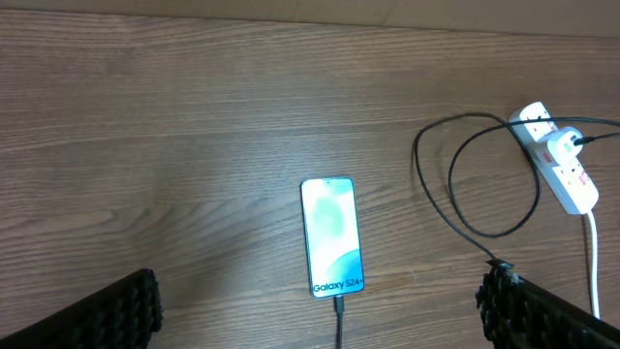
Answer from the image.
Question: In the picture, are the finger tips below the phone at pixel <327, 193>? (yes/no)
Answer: yes

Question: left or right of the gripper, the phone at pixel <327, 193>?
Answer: right

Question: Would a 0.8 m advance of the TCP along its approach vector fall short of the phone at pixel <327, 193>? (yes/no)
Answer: no

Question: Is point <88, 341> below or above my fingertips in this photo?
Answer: below

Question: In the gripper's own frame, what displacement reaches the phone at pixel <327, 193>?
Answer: 0.024 m right, 0.143 m down and 0.310 m forward

